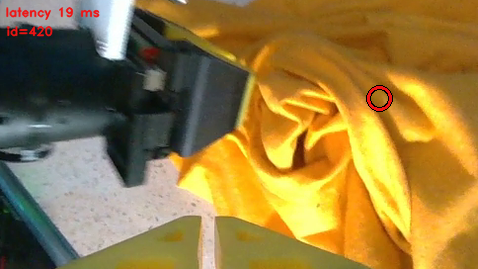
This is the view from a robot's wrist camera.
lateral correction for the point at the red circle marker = right
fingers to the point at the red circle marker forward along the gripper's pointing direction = 9.7 centimetres
